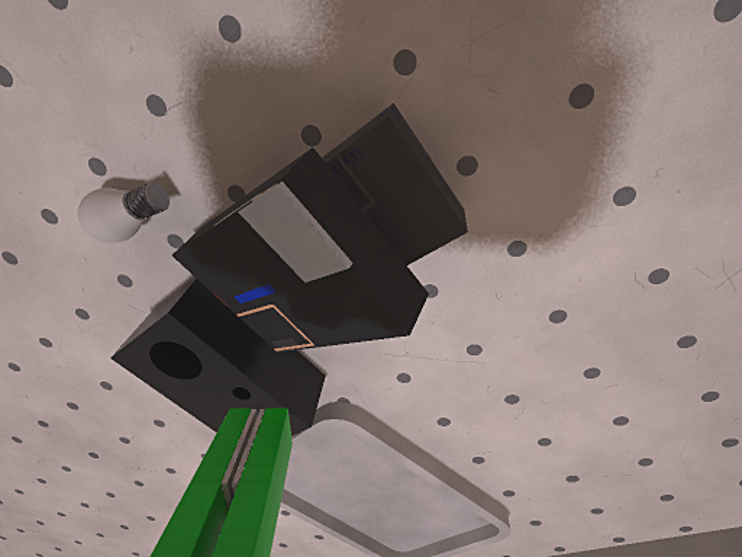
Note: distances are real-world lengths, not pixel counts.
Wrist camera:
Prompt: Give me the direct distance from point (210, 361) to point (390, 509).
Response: 7.6 in

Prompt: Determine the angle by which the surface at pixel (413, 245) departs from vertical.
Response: 90°

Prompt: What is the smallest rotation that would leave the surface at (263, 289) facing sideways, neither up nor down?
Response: 67°

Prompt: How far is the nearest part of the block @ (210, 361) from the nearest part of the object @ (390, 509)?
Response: 0.7 in

